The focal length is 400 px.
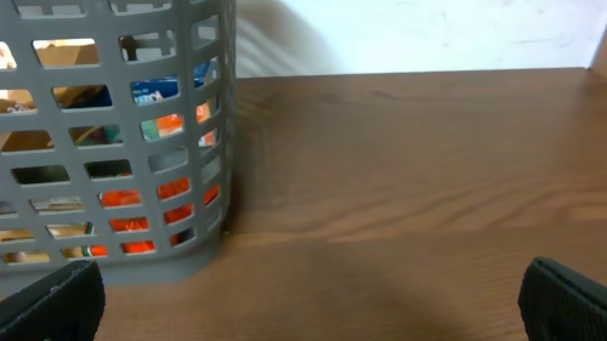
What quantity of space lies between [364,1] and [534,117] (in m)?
0.28

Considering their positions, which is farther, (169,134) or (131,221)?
(131,221)

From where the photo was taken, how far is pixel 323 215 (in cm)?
36.2

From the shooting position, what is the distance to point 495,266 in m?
0.31

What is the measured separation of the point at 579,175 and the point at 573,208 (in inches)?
2.44

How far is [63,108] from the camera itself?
0.21 metres

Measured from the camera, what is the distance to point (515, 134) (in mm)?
477

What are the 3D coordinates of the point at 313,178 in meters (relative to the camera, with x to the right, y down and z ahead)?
(0.011, 0.008, 0.406)

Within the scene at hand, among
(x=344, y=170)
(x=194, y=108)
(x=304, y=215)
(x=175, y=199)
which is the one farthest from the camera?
(x=344, y=170)

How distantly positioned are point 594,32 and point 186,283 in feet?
2.36

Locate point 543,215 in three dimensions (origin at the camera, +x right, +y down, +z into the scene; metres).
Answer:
(0.223, 0.042, 0.361)

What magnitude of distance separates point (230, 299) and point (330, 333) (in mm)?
76

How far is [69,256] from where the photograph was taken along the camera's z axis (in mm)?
268

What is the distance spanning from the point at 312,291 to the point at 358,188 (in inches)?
5.08

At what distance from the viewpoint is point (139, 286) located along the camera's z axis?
30.1 cm

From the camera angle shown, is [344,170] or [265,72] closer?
[344,170]

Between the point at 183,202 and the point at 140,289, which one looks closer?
the point at 183,202

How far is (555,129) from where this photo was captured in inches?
19.10

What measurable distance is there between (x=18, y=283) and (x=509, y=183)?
0.43m

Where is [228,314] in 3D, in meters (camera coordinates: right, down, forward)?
(-0.052, 0.101, 0.282)

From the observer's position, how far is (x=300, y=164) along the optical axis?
42.5 centimetres

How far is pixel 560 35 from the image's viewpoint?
61.7cm

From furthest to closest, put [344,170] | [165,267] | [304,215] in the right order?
[344,170], [304,215], [165,267]
